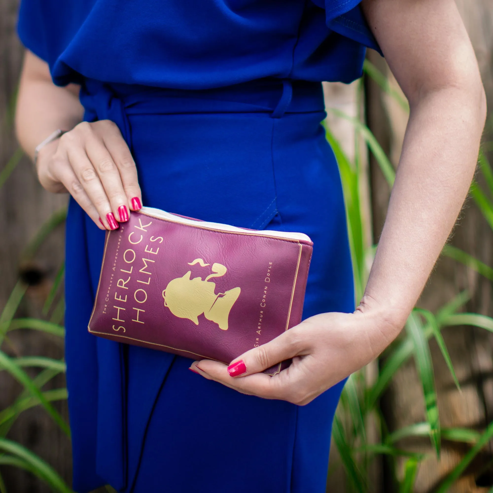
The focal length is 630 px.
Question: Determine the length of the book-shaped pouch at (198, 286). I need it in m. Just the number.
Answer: 0.200

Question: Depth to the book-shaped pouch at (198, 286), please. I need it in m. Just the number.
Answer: 0.608

